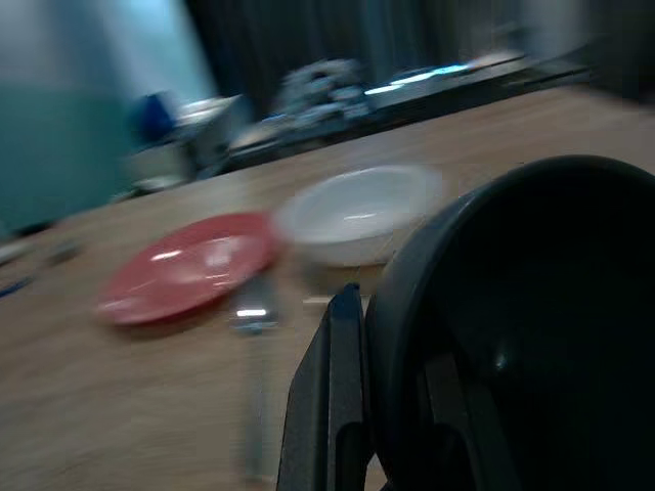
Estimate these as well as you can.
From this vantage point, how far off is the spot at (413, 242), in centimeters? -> 8.3 cm.
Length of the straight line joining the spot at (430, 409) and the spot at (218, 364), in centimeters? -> 26.9 cm.
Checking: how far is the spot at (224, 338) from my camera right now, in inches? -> 13.1 in.
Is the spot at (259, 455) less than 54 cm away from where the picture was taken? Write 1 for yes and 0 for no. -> 1
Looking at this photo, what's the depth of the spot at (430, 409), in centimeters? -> 6.6 cm.
